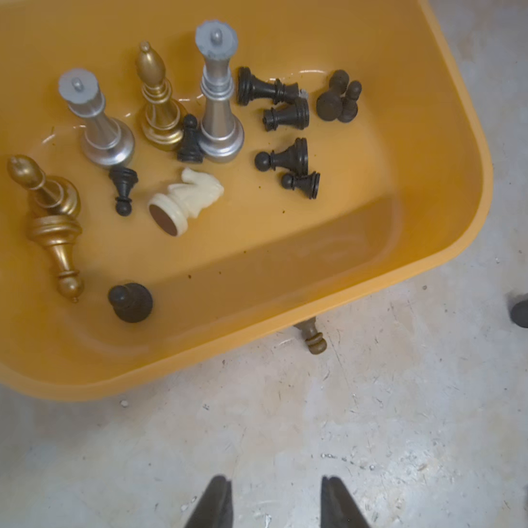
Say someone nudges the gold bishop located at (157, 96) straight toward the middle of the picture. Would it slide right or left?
Right.
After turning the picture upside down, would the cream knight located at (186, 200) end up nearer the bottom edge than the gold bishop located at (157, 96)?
No.
